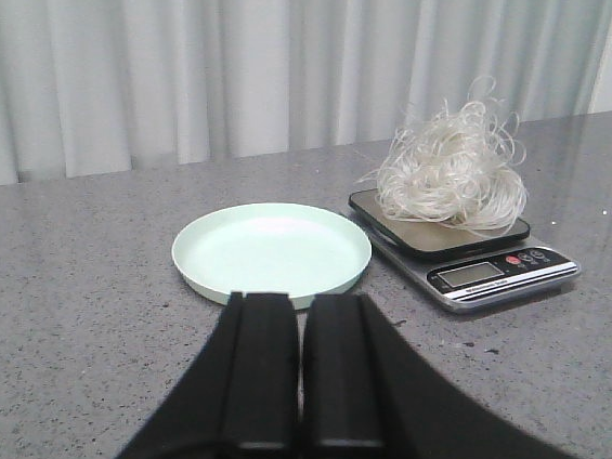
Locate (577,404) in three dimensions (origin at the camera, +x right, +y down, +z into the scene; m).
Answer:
(0.175, 0.112, 0.351)

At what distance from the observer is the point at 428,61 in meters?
0.857

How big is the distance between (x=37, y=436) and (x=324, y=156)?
22.45 inches

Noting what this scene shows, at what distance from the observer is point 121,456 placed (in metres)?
0.068

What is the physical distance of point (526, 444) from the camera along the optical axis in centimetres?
6.8

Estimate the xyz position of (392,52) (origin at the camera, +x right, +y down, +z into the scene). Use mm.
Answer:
(138, -282, 838)

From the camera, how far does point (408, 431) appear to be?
70mm

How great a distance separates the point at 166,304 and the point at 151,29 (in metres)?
0.404

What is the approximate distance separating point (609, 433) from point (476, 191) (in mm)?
225

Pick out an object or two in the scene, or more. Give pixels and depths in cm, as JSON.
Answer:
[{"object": "plate", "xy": [271, 251], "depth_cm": 51.8}]

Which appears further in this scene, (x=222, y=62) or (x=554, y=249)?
(x=222, y=62)

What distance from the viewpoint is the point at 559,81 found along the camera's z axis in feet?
3.348

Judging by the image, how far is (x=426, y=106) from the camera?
901 millimetres

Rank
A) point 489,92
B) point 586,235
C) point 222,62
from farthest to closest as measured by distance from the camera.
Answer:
point 489,92 → point 222,62 → point 586,235

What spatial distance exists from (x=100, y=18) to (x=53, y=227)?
0.264 m

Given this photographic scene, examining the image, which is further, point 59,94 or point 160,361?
point 59,94

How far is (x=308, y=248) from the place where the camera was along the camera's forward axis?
522 mm

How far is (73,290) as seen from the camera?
45.9 centimetres
